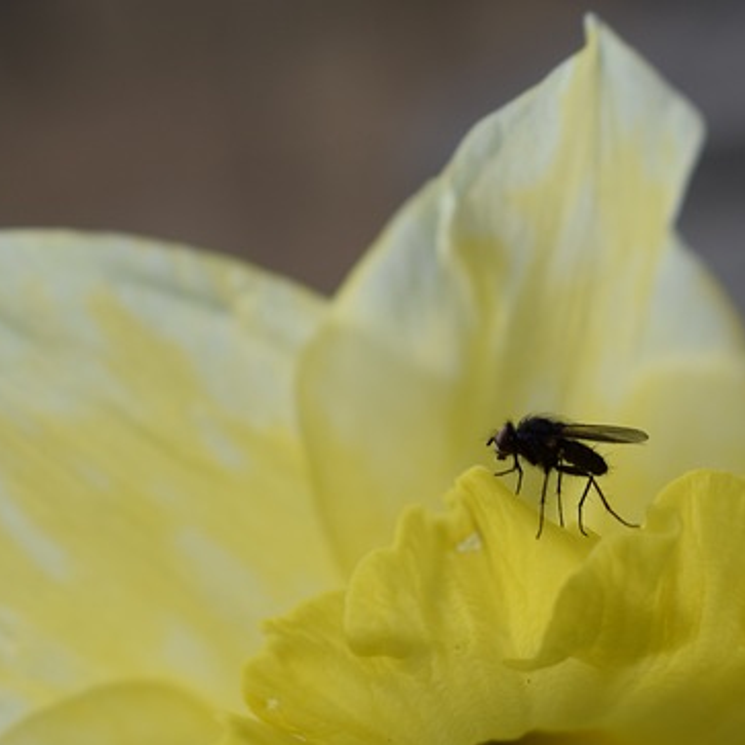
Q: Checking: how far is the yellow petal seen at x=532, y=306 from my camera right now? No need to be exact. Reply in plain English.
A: Maybe 0.12 meters.
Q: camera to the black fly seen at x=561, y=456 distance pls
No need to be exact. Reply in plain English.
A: 0.11 meters or so.
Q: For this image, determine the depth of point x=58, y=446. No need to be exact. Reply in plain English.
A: Estimated at 0.11 meters.
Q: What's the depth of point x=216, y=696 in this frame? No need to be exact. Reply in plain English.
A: It's about 0.11 meters away.
